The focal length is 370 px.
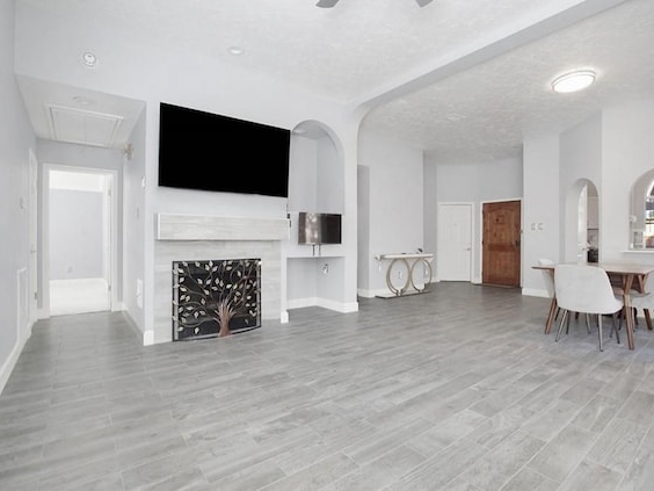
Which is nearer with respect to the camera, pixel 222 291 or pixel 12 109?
pixel 12 109

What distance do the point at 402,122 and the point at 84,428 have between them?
558 centimetres

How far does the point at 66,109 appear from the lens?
3653 mm

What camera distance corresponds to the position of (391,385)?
260 cm

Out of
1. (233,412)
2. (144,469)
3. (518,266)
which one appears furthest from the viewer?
(518,266)

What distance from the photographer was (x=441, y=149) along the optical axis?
24.5 feet

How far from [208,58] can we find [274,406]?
3.45 meters

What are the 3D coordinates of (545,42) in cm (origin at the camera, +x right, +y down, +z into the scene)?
(210, -196, 358)

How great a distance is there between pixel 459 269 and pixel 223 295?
6.51 meters

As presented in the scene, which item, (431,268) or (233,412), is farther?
(431,268)

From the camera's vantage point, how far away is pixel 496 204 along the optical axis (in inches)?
332

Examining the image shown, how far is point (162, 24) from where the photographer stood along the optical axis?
10.5 ft

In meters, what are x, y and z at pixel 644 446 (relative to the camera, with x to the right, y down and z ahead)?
(1.60, 1.01, 1.89)

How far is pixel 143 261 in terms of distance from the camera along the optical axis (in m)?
3.66

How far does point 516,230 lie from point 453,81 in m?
4.71

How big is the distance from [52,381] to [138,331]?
1.21 meters

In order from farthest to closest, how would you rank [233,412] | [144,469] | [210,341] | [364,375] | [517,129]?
1. [517,129]
2. [210,341]
3. [364,375]
4. [233,412]
5. [144,469]

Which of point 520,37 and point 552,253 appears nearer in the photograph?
point 520,37

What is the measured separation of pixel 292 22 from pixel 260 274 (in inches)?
102

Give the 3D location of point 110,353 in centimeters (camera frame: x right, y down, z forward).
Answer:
(-197, 98, 328)

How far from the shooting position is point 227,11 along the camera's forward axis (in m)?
3.04

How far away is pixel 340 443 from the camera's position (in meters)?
1.86

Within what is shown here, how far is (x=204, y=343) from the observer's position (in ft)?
12.0
